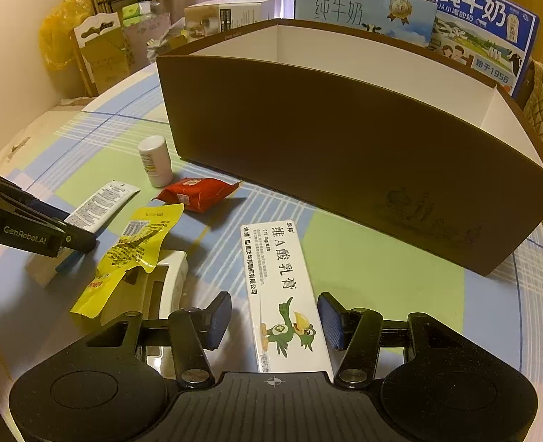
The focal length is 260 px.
Point (208,186) and point (98,254): distance? Answer in mm. Answer: 115
Point (197,364) and point (132,261): distance? Answer in mm. Answer: 112
Point (161,401) and point (446,303): distance? Answer in mm. Answer: 209
